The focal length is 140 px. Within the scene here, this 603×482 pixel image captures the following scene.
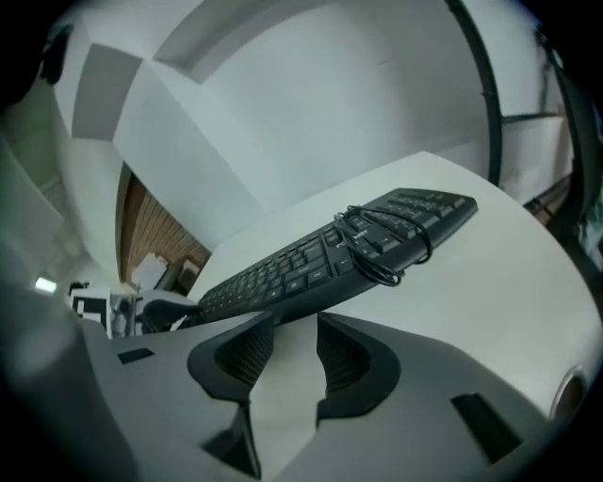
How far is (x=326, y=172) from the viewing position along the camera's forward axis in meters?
0.470

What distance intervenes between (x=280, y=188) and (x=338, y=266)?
0.351 meters

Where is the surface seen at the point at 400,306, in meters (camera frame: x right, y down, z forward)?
(0.104, 0.067, 0.121)

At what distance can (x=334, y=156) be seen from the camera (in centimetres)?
43.1

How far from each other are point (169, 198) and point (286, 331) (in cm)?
64.7

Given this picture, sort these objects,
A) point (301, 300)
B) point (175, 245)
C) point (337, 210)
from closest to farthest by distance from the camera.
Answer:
point (301, 300), point (337, 210), point (175, 245)

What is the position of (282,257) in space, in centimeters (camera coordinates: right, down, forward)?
(-2.0, 1.8, 16.6)

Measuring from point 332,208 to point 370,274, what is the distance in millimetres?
237

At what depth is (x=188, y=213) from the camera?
1.593ft

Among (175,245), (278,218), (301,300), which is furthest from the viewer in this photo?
(175,245)

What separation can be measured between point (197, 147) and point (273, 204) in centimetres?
29.4

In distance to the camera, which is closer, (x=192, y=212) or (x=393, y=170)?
(x=393, y=170)

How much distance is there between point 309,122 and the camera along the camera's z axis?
1.168 ft

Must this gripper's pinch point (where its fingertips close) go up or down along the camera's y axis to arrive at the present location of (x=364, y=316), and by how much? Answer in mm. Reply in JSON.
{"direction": "down", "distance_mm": 28}

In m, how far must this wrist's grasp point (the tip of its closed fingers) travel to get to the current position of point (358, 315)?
0.084

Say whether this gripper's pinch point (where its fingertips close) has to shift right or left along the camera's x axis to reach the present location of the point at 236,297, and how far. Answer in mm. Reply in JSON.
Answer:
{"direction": "left", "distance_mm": 67}

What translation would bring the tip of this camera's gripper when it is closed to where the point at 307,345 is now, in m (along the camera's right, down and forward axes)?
(0.016, 0.066, 0.036)

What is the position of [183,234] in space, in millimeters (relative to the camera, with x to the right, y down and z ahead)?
(-826, -51, 847)

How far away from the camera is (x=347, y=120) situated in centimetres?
36.0

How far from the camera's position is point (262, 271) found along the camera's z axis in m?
0.165

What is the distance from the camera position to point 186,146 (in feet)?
1.023

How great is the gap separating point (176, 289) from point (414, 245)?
1.226 m

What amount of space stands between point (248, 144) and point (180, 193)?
1.030 ft

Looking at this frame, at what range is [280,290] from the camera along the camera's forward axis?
0.125m

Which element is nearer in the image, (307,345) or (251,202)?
(307,345)

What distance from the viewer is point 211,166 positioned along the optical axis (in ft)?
1.175

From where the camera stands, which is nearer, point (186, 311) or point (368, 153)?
point (186, 311)
